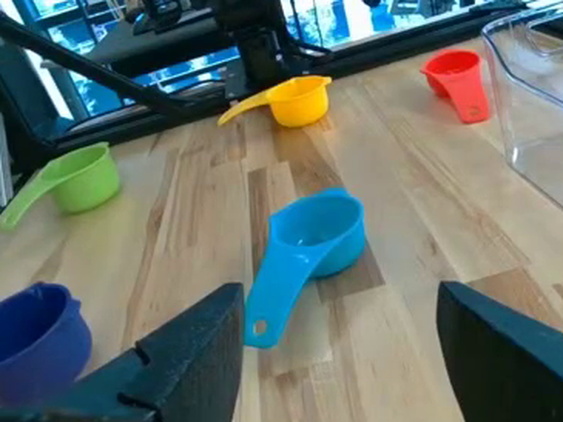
| the point at column 101, row 291 depth value (centimetres) | 41.1 |
| the point at column 175, row 56 depth value (centimetres) | 106.5 |
| the point at column 471, row 373 depth value (centimetres) | 8.8 |
| the point at column 97, row 120 depth value (centimetres) | 80.1 |
| the point at column 497, row 14 depth value (centimetres) | 71.8 |
| the point at column 178, row 378 depth value (centimetres) | 6.4 |
| the point at column 26, row 379 distance to camera (centimetres) | 29.8 |
